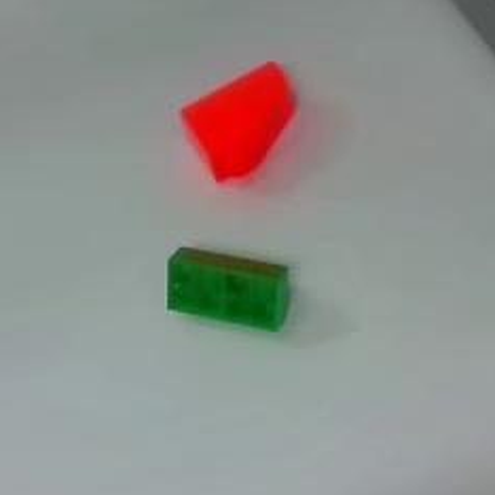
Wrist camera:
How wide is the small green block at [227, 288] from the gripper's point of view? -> 1.8 cm.
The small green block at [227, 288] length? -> 3.3 cm.
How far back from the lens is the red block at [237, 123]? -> 36.3 cm.
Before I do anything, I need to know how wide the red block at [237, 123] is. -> 3.1 cm.
